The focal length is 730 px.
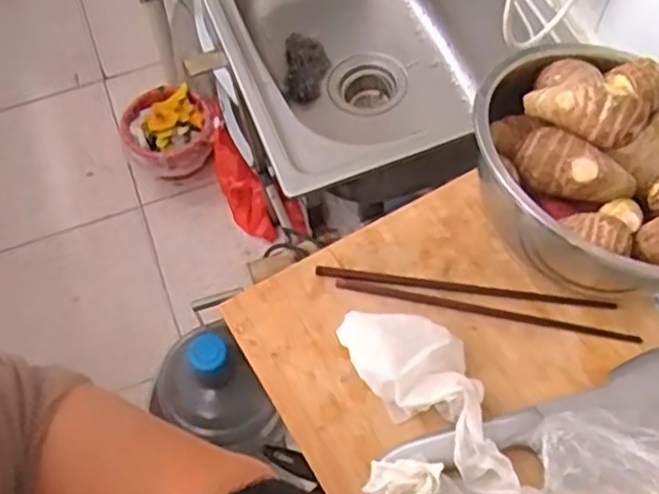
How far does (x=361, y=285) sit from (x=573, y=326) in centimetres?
17.6

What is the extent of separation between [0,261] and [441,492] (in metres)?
1.29

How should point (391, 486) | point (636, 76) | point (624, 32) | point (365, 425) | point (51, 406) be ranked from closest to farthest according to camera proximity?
point (51, 406), point (391, 486), point (365, 425), point (636, 76), point (624, 32)

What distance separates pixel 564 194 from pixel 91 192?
1.27 m

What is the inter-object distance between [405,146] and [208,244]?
86.2cm

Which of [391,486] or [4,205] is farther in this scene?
[4,205]

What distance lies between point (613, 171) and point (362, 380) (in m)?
0.25

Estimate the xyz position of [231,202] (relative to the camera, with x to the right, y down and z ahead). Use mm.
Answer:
(-214, -96, 1587)

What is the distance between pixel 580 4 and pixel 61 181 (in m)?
1.26

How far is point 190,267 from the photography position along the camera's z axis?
153.5 centimetres

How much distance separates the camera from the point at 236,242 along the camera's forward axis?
1536 mm

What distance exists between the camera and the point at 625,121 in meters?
0.56

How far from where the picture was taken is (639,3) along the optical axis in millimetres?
733

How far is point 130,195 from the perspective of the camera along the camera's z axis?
5.349 ft

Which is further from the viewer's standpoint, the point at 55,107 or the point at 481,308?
the point at 55,107

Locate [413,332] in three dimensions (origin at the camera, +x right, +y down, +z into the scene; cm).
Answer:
(6.6, 6.7, 57.3)

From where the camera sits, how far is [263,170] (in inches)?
55.24

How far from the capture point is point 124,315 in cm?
151.1

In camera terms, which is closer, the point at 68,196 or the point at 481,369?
the point at 481,369

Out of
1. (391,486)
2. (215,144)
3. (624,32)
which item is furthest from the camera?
(215,144)

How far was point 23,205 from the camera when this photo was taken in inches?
63.77

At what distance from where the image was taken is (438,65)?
1.05m

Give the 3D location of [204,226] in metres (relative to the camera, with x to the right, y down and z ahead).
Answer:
(-0.271, -0.045, 1.574)
